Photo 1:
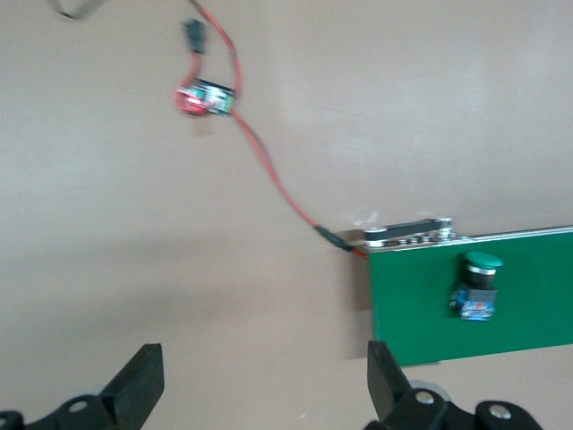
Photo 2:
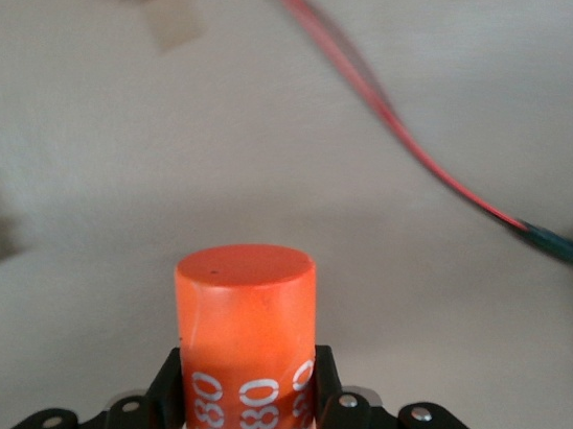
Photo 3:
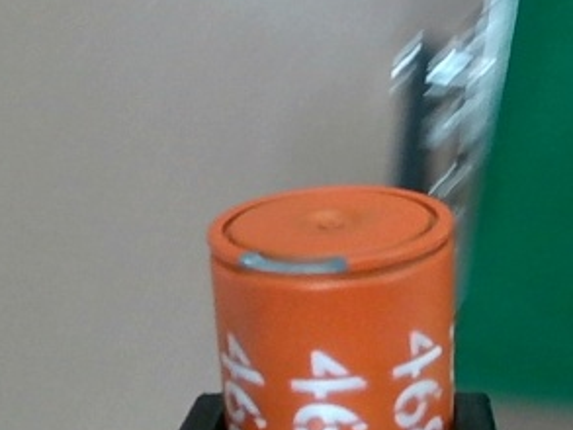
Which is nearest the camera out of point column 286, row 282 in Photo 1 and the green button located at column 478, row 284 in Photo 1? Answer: green button located at column 478, row 284 in Photo 1
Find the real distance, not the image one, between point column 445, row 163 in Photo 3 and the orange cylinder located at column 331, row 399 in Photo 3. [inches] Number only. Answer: 6.1
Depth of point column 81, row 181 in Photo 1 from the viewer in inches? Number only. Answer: 17.9
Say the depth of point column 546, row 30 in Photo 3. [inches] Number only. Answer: 9.1
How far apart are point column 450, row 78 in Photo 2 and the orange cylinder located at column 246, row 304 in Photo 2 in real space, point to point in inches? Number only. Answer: 6.0
